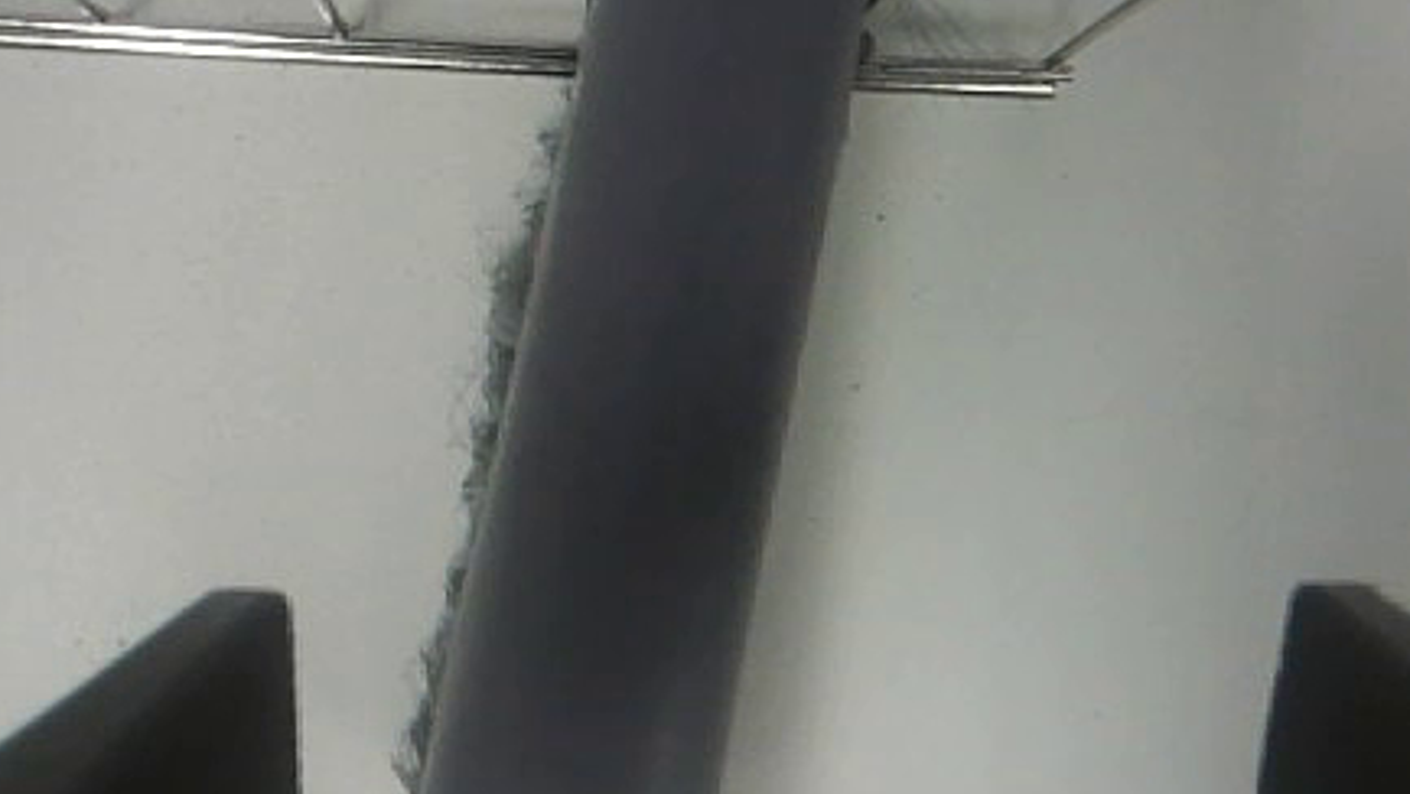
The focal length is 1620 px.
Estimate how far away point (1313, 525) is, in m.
0.277
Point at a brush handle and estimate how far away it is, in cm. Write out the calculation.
Position in the image: (581, 711)
Edges: (528, 311), (796, 363)
Size in pixels = √((796 - 528)² + (363 - 311)²) = 273 px
Physical size ≈ 2.8 cm
Distance from the camera = focal length · physical size / size in pixels = 1620 · 2.8 / 273 = 16.6 cm
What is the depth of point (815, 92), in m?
0.166
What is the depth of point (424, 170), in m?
0.262
